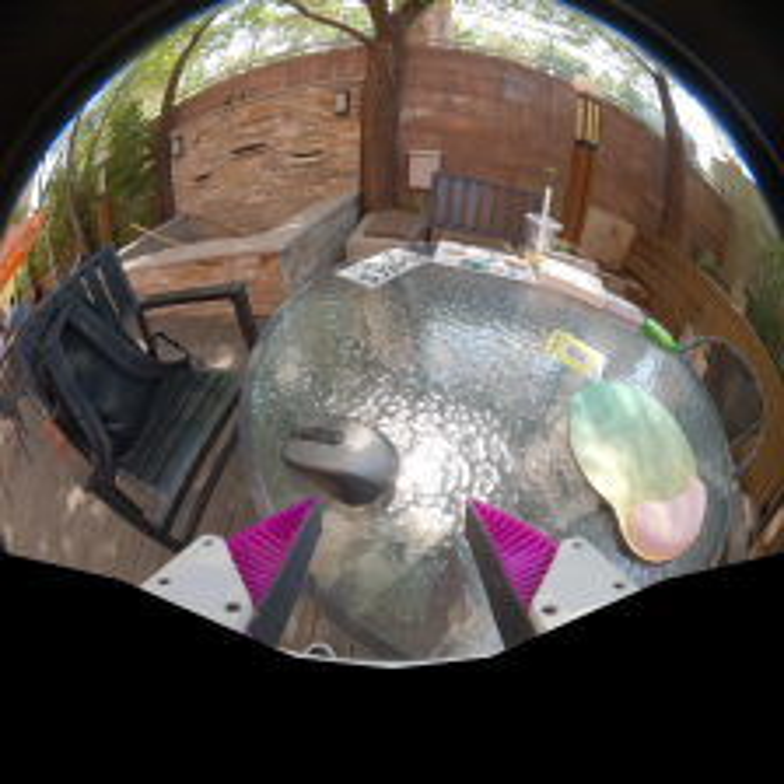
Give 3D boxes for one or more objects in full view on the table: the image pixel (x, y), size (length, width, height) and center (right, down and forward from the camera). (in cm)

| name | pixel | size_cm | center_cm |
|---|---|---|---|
| gray computer mouse | [351, 460] | [8.2, 5.5, 3.3] | [-3.8, 5.3, 22.8] |

